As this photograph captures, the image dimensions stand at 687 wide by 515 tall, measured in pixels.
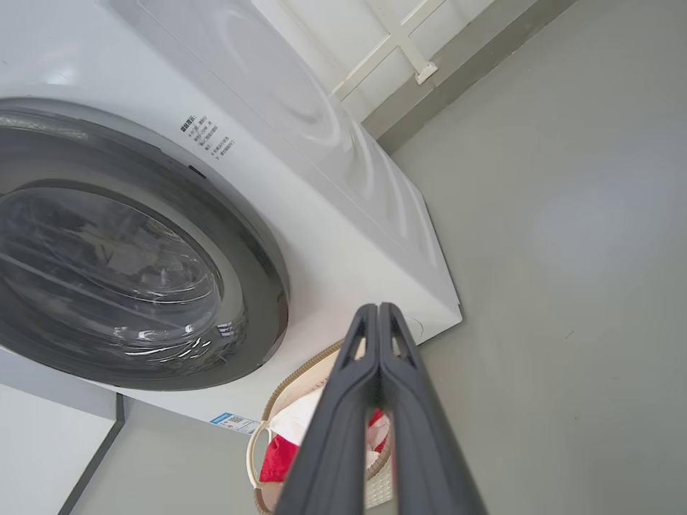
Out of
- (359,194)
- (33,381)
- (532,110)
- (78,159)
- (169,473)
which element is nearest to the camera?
(78,159)

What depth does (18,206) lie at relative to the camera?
0.45 metres

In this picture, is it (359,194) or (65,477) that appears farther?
(65,477)

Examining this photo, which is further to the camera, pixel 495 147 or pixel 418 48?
pixel 418 48

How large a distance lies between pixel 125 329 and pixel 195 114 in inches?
16.41

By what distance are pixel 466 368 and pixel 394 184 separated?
0.39m

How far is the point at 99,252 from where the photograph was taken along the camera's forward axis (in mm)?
520

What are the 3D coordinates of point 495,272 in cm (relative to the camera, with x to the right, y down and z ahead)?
(27.6, 2.7, 62.3)

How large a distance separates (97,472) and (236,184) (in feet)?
6.46

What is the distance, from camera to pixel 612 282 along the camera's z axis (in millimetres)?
455

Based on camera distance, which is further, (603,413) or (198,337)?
(198,337)

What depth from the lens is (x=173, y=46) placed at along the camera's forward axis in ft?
1.16

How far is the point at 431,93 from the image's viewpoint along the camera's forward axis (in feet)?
3.62

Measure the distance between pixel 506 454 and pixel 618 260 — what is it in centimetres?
31.5

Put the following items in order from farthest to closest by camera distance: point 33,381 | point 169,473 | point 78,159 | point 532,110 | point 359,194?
1. point 33,381
2. point 169,473
3. point 532,110
4. point 359,194
5. point 78,159

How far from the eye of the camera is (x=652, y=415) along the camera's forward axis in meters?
0.34

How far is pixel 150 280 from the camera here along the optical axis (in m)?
0.56

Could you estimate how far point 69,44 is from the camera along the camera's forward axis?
1.078 feet

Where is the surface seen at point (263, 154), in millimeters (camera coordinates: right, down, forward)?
(-85, -109, 389)

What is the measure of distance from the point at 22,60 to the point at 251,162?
0.22m

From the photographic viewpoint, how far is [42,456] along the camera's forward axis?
5.115ft

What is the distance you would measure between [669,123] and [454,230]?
1.307ft

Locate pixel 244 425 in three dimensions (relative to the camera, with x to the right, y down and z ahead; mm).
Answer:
(-230, 389, 792)
